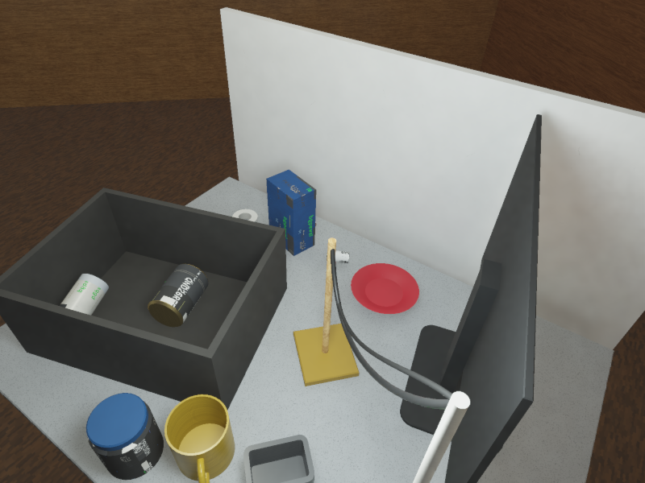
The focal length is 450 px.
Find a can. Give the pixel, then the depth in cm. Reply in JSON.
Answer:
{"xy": [178, 295], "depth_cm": 84.7}

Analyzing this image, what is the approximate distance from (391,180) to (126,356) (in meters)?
0.64

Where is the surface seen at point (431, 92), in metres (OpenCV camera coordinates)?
(0.206, -0.281, 0.845)

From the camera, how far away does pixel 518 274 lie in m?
0.51

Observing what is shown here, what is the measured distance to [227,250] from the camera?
0.92m

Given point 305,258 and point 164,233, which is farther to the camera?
point 305,258

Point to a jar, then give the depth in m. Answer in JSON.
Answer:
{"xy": [125, 435], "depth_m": 0.609}

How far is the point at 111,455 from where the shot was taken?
0.61m

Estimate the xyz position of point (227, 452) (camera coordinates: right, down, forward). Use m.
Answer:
(-0.141, 0.315, 0.668)

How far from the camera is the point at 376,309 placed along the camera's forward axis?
910 millimetres

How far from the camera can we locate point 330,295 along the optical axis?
72.1 cm

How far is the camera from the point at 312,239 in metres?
1.05

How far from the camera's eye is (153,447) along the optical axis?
26.01 inches

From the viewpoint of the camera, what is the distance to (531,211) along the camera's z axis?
535 mm

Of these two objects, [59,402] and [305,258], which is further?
[305,258]

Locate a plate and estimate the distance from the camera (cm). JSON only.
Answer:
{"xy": [384, 288], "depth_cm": 96.9}

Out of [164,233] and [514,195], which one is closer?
[514,195]

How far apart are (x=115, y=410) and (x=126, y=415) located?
19 mm

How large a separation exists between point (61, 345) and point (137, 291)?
202 mm

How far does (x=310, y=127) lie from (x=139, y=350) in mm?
630

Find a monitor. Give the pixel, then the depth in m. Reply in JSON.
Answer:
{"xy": [488, 334], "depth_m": 0.592}
